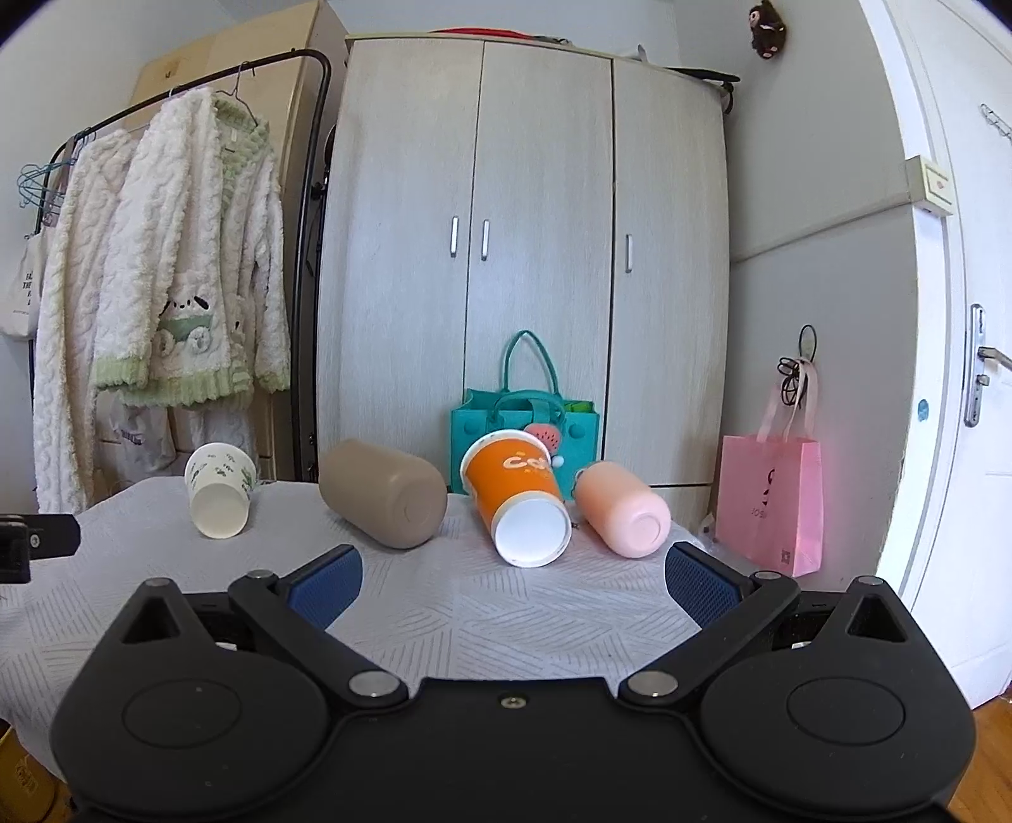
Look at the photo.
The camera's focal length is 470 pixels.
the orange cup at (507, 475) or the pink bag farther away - the pink bag
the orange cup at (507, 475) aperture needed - 6.5 cm
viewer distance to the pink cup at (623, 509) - 36.0 cm
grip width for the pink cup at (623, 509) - 5.5 cm
